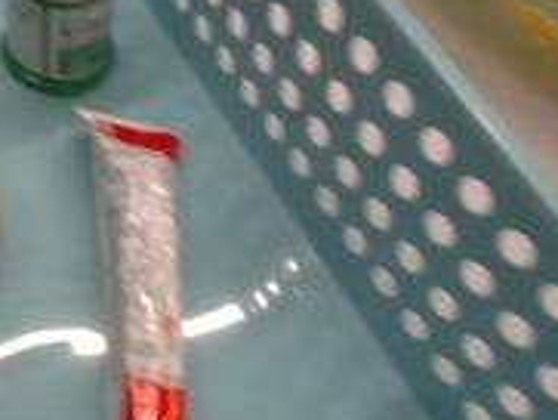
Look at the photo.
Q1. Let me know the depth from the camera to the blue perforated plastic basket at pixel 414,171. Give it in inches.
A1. Maybe 7 inches.

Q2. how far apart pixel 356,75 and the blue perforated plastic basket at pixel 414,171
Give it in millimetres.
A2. 29 millimetres

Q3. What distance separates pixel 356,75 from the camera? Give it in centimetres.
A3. Roughly 18 centimetres from the viewpoint.

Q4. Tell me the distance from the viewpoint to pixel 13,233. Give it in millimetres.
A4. The depth is 196 millimetres.

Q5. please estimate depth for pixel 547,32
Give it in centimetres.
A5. Close to 26 centimetres.

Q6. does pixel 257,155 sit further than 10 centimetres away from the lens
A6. Yes.

